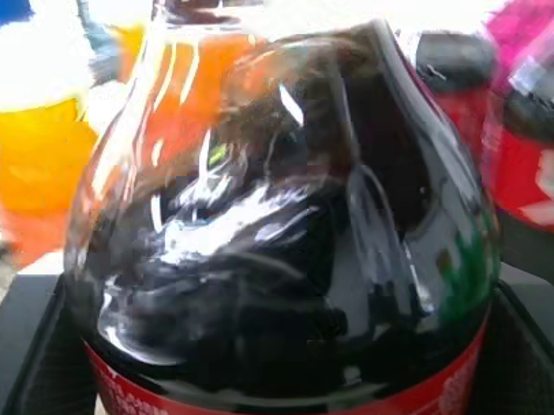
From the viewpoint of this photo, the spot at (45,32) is 22.4 cm away.
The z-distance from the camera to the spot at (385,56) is 6.9 cm.
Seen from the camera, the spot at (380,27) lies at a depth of 6.9 cm.
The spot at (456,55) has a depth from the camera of 23.1 cm.
